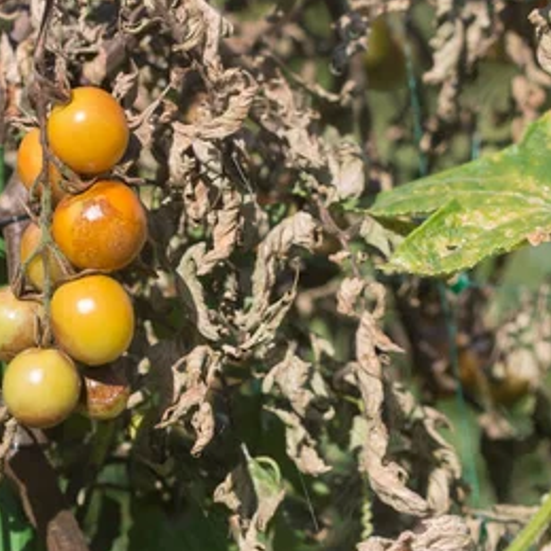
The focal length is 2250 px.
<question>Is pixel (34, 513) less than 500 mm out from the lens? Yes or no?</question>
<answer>No</answer>
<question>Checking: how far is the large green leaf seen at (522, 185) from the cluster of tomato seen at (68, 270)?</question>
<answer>185 mm</answer>
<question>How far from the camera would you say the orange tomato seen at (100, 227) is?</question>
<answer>734 mm</answer>
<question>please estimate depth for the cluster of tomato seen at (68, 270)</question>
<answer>745 mm</answer>
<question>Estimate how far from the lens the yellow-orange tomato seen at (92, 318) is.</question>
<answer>733 mm</answer>
